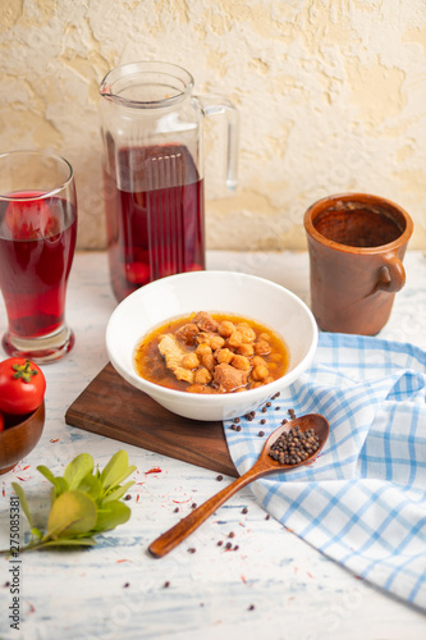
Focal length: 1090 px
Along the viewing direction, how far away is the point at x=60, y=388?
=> 100.1 centimetres.
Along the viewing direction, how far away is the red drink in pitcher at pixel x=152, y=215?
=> 103.6 centimetres.
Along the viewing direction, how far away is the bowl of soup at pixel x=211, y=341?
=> 97.2 centimetres.
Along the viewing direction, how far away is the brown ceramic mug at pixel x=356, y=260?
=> 100.6 centimetres.
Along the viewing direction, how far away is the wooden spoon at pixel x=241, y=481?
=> 88.6 centimetres.
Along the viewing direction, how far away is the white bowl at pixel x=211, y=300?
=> 103.9 centimetres.
